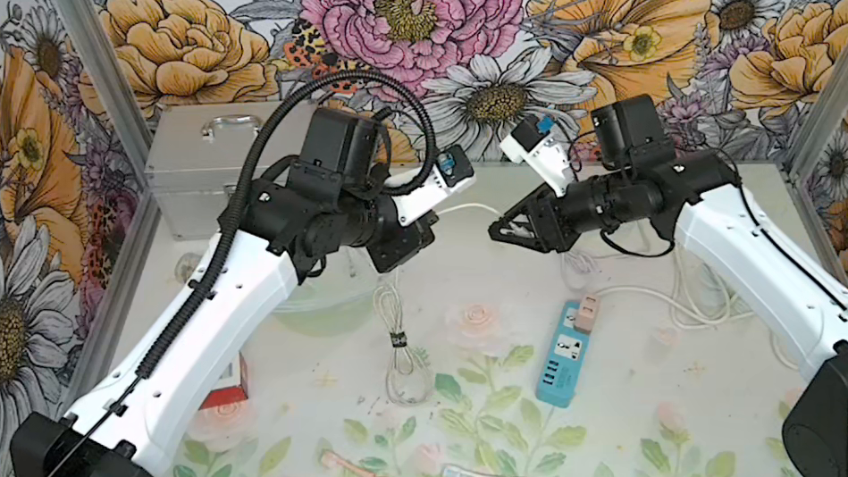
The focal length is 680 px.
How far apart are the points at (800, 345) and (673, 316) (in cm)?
51.7
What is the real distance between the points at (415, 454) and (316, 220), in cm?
47.8
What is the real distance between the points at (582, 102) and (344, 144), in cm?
68.1
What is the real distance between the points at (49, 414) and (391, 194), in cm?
65.3
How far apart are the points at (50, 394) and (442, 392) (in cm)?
55.8
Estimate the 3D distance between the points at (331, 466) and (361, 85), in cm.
60.8
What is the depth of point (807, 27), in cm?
105.6
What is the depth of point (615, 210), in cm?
71.4
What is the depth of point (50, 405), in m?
0.967
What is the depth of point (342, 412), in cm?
93.7
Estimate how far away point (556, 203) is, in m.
0.735
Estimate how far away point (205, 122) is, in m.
1.073
